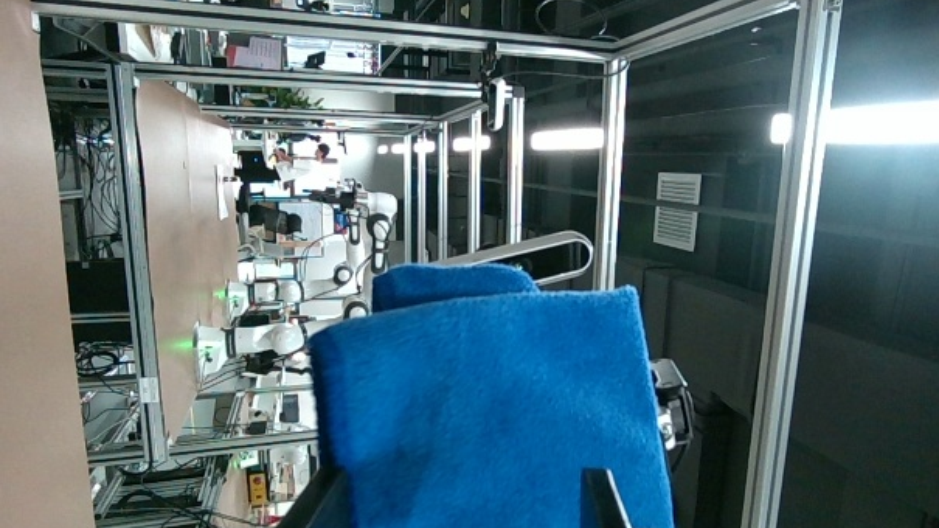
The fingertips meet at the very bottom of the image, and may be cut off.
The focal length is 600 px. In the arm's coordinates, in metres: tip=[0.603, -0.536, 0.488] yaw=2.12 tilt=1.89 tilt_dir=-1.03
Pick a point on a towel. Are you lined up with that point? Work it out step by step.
Towel: at (498, 440)
Where the gripper would land if lowered vertically: left of the image
Offset right in the image ≈ 0.005 m
Offset up in the image ≈ -0.023 m
Image right, in the arm's axes = (cos(yaw), sin(yaw)) = (cos(2.12), sin(2.12)) = (-0.522, 0.853)
Image up, in the arm's axes = (-sin(yaw), cos(yaw)) = (-0.853, -0.522)
Move = offset right × image right + offset up × image up = 0.005 × (-0.522, 0.853) + (-0.023) × (-0.853, -0.522) = (0.017, 0.016) m
Target = tip + move = (0.603, -0.536) + (0.017, 0.016) = (0.620, -0.520) m
Length of the move = √(0.017² + 0.016²) = 0.023 m
Lined up (within 0.02 m)? 0.023 ≥ 0.02, so no
